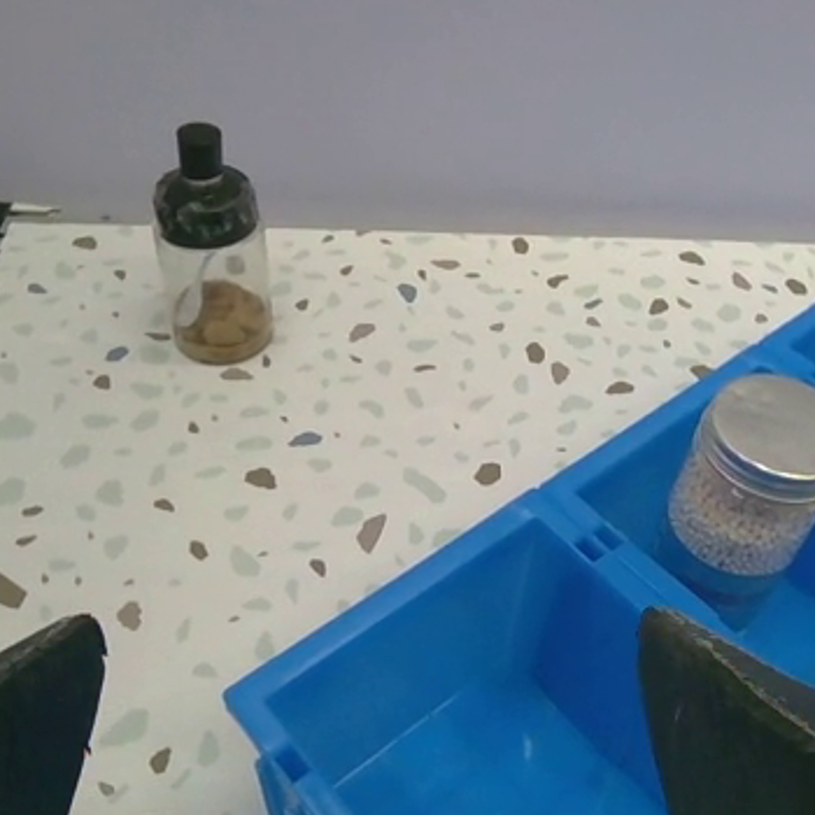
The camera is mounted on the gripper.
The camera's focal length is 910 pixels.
| foreground pick, the bottle at 208,231 vs the blue bin at 457,762 | blue bin |
| the bottle at 208,231 to the blue bin at 457,762 dist (cm) | 32 |
| the bottle at 208,231 actual length (cm) | 14 |
| the bottle at 208,231 real width (cm) | 6 |
